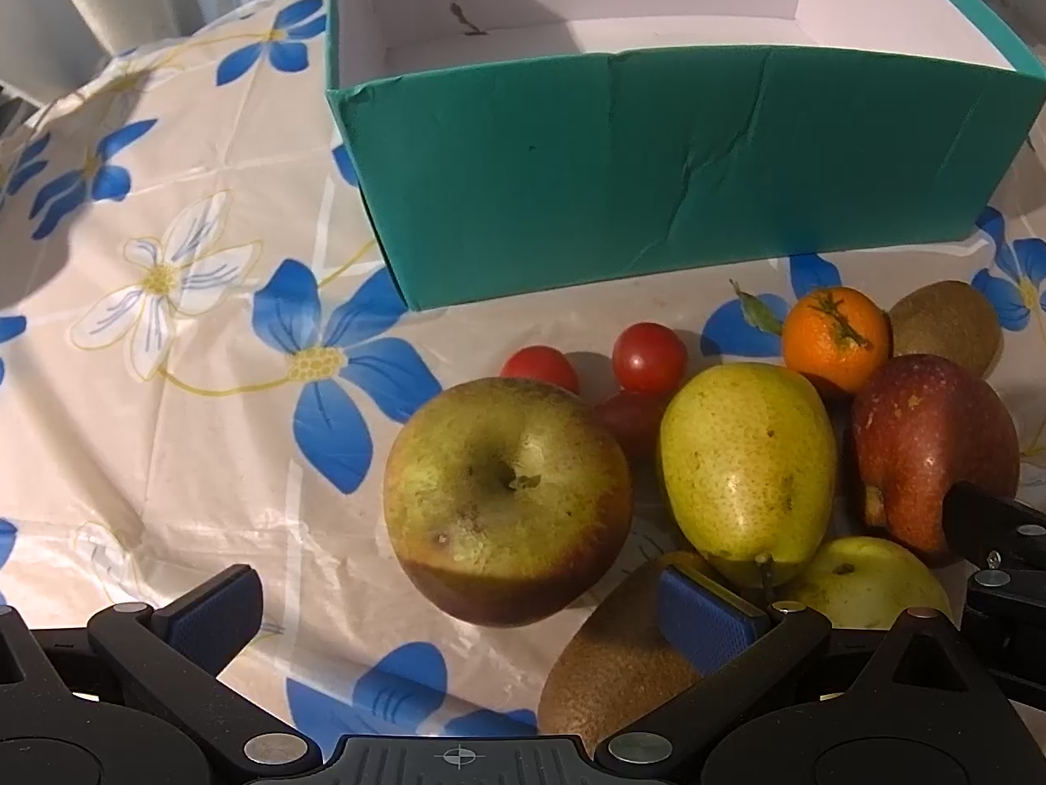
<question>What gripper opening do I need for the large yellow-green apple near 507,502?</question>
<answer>6.5 centimetres</answer>
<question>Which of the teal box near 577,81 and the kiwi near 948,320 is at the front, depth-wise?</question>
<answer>the teal box</answer>
